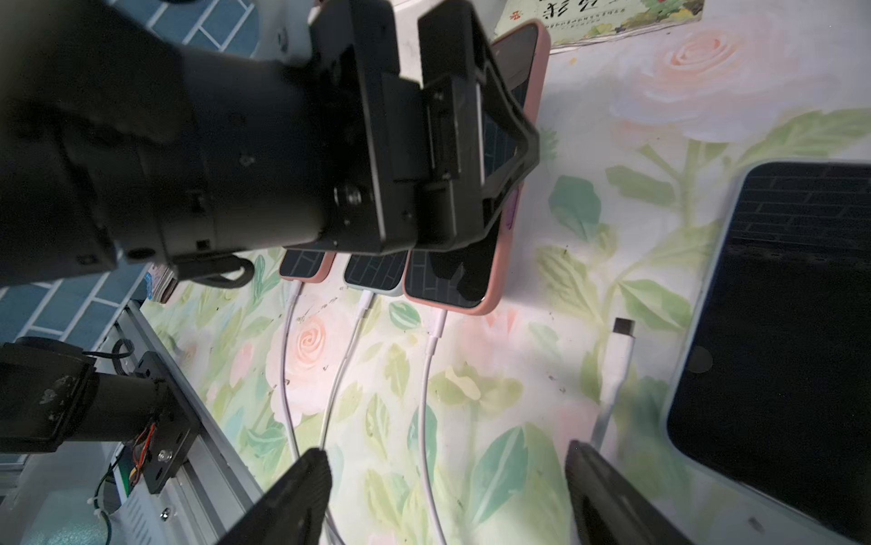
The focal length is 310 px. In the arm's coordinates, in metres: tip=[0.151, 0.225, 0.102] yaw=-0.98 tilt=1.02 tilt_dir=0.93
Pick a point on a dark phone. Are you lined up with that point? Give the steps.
Dark phone: pixel (777, 330)
Going straight down, the gripper lands at: (522, 455)
Offset right in the image ≈ 0.121 m
Offset up in the image ≈ 0.048 m
Image right, in the arm's axes = (cos(yaw), sin(yaw)) = (cos(-0.98), sin(-0.98)) = (0.557, -0.830)
Image up, in the arm's axes = (-sin(yaw), cos(yaw)) = (0.830, 0.557)
Move = offset right * image right + offset up * image up = 0.121 * (0.557, -0.830) + 0.048 * (0.830, 0.557) = (0.107, -0.074) m
Goal = tip + move = (0.151, 0.225) + (0.107, -0.074) = (0.258, 0.151) m
Distance to move = sqrt(0.107^2 + (-0.074)^2) = 0.130 m
Lined up (within 0.02 m)? 0.130 >= 0.02, so no
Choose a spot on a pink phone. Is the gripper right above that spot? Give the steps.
Pink phone: pixel (471, 274)
Going straight down, the gripper lands at: (522, 455)
Offset right in the image ≈ -0.002 m
Offset up in the image ≈ 0.078 m
Image right, in the arm's axes = (cos(yaw), sin(yaw)) = (cos(-0.98), sin(-0.98)) = (0.557, -0.830)
Image up, in the arm's axes = (-sin(yaw), cos(yaw)) = (0.830, 0.557)
Move = offset right * image right + offset up * image up = -0.002 * (0.557, -0.830) + 0.078 * (0.830, 0.557) = (0.064, 0.045) m
Goal = tip + move = (0.151, 0.225) + (0.064, 0.045) = (0.215, 0.270) m
Distance to move = sqrt(0.064^2 + 0.045^2) = 0.078 m
Lined up (within 0.02 m)? 0.078 >= 0.02, so no
